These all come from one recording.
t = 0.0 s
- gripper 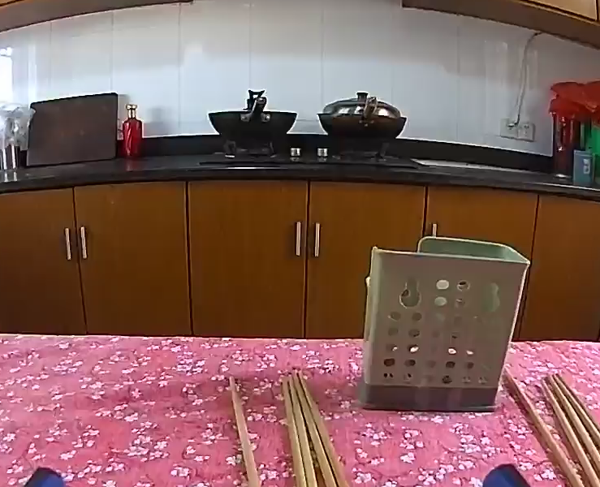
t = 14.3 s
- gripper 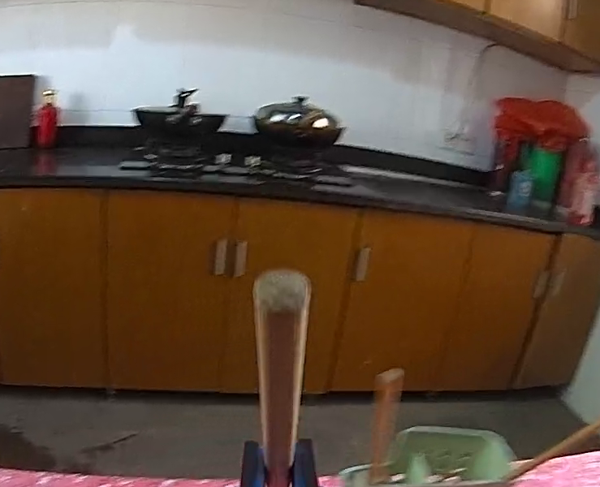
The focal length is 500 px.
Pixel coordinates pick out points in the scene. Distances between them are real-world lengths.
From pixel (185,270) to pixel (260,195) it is 307 millimeters.
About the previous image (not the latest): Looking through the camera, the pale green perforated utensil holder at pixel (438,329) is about 392 millimeters away.
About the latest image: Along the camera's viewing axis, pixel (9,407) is 1364 millimeters out.
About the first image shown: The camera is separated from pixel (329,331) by 1630 millimeters.
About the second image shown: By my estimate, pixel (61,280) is 1352 millimeters from the camera.
